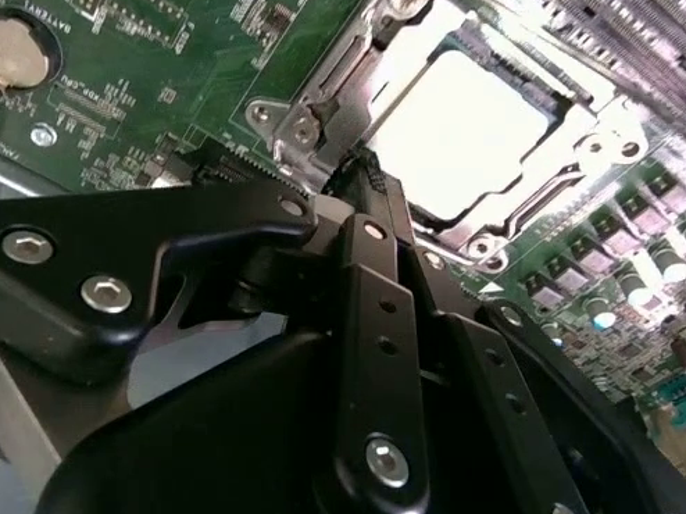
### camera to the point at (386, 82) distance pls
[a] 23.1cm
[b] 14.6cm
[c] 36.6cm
[b] 14.6cm

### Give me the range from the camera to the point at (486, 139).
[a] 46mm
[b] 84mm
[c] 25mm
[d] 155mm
[d] 155mm

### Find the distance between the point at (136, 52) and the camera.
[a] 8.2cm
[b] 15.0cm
[b] 15.0cm

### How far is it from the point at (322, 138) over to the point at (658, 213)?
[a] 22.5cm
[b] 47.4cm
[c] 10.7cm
[c] 10.7cm

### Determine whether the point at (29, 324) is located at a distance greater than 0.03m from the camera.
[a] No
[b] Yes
[b] Yes

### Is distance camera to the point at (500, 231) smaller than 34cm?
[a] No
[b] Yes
[b] Yes

